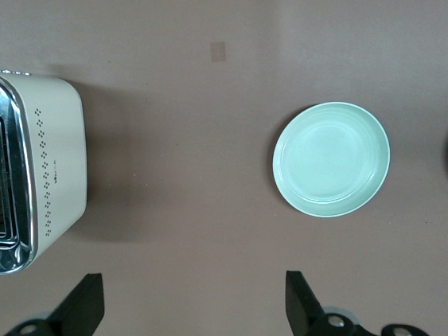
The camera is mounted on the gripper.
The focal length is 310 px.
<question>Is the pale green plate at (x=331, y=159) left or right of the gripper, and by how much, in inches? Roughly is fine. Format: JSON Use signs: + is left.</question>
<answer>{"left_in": -8}</answer>
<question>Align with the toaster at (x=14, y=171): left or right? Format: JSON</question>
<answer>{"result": "left"}</answer>
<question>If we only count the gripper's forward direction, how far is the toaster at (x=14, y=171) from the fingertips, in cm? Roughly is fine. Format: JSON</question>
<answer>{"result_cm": 19}</answer>
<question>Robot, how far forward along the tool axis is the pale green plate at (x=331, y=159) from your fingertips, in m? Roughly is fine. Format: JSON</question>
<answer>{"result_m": 0.37}</answer>
